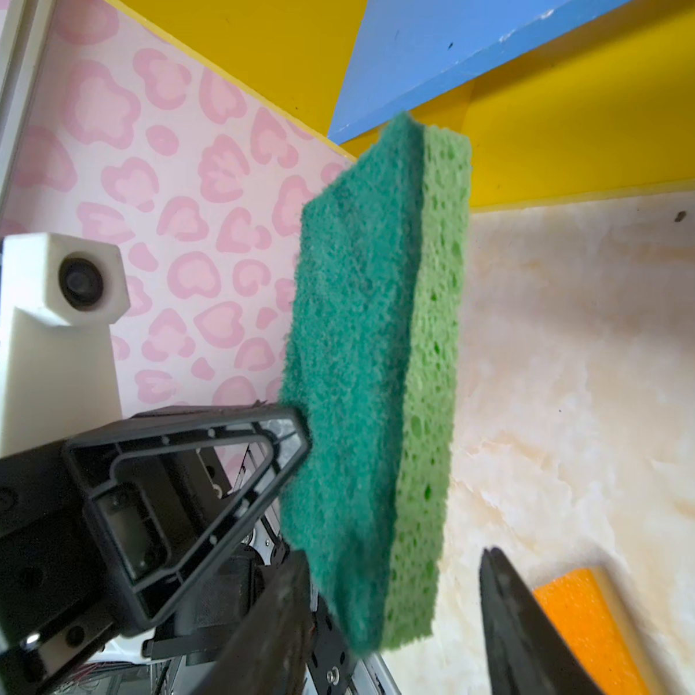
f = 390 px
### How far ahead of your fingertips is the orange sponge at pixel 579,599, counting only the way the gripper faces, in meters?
0.068

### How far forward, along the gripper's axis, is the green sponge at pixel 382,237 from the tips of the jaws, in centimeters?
3.5

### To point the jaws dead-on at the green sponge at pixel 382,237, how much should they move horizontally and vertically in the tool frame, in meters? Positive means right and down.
[-0.001, -0.067]

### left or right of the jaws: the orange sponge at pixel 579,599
right

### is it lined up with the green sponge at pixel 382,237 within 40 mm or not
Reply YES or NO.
NO

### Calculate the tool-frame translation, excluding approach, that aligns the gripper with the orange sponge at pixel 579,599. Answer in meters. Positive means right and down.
[0.103, 0.120]

